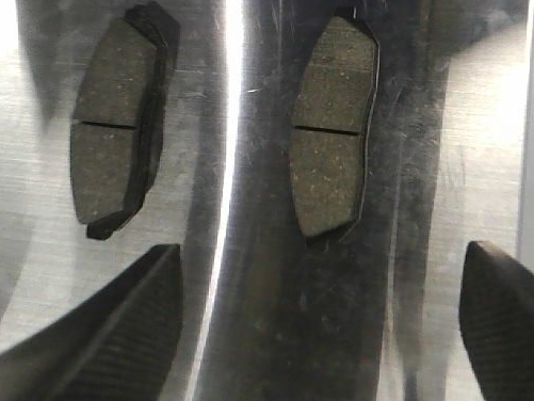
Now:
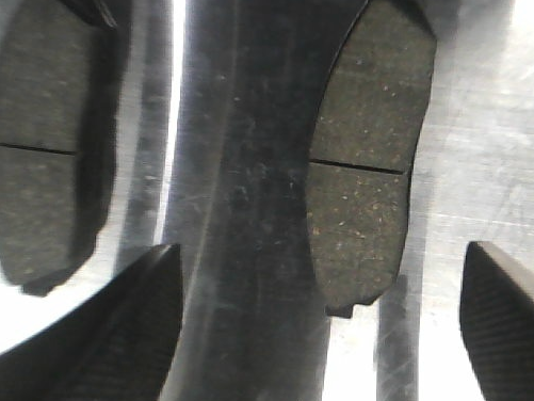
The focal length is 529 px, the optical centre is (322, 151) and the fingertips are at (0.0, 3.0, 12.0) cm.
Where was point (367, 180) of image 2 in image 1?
[331, 139]
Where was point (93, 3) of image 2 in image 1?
[153, 31]
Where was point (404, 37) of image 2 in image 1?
[353, 40]
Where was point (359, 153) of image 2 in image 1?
[325, 119]
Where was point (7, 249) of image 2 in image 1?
[82, 196]
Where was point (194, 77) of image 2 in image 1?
[217, 78]
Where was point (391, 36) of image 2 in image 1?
[345, 39]
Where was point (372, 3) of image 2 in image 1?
[332, 19]
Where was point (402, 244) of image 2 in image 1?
[358, 187]
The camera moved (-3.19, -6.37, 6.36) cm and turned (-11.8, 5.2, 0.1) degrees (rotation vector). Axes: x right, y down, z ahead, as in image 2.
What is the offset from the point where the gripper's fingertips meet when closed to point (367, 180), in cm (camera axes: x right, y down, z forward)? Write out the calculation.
In image 1: (331, 139)
Lens distortion: small
With the camera's turn undone = (331, 139) rotated by (11.8, -5.2, -0.1) degrees = (282, 28)
Disparity in y = 28 - 180 = -152 px
Pixels from centre = 28 - 151 = -123 px
Depth = (focal length * move down - pixels from centre * move ahead) / disparity = (529 * (-6.37) - (-123) * 6.36) / (-152) = (-3369.73 - (-782.28)) / (-152) = -2587.45 / (-152) = 17.0 cm
Right of the camera = (x - centre x) * depth / focal length = (367 - 322) * 17.0 / 529 = 1.4 cm
Down from the camera = (y - centre y) * depth / focal length = (180 - 151) * 17.0 / 529 = 0.9 cm
Offset = (right, down, depth) - fingertips = (1.4, 0.9, 17.0) - (0.0, 3.0, 12.0) = (1.4, -2.1, 5.0) cm
Is that point where the fingertips would close? no
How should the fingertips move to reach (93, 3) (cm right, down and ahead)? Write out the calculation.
In image 1: (153, 31)
Lens distortion: small
With the camera's turn undone = (153, 31) rotated by (11.8, -5.2, -0.1) degrees = (83, -98)
Disparity in y = -98 - 3 = -101 px
Pixels from centre = -98 - 151 = -249 px
Depth = (focal length * move down - pixels from centre * move ahead) / disparity = (529 * (-6.37) - (-249) * 6.36) / (-101) = (-3369.73 - (-1583.64)) / (-101) = -1786.09 / (-101) = 17.7 cm
Right of the camera = (x - centre x) * depth / focal length = (93 - 322) * 17.7 / 529 = -7.7 cm
Down from the camera = (y - centre y) * depth / focal length = (3 - 151) * 17.7 / 529 = -5.0 cm
Offset = (right, down, depth) - fingertips = (-7.7, -5.0, 17.7) - (0.0, 3.0, 12.0) = (-7.7, -8.0, 5.7) cm
Is that point where the fingertips would close? no
